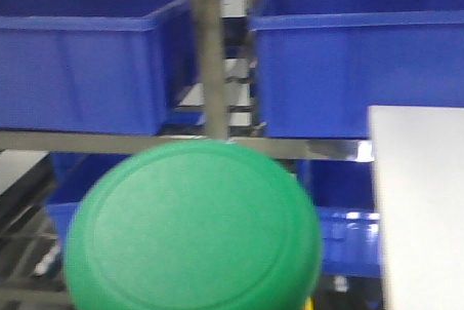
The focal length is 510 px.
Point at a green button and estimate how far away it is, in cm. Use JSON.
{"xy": [195, 246], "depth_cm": 8.3}
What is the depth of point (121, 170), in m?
0.093
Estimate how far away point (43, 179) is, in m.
1.549
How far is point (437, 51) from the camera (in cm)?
65.0
